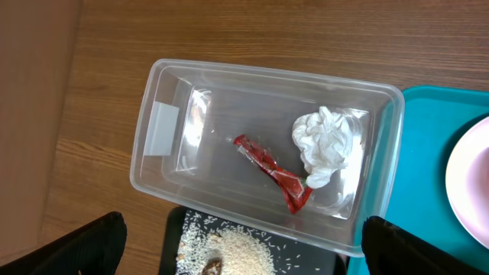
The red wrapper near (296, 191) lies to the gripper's right.
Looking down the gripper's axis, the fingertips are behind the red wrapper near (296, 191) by 0.216 m.
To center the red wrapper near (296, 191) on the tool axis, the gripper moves 0.073 m to the right and 0.153 m down.
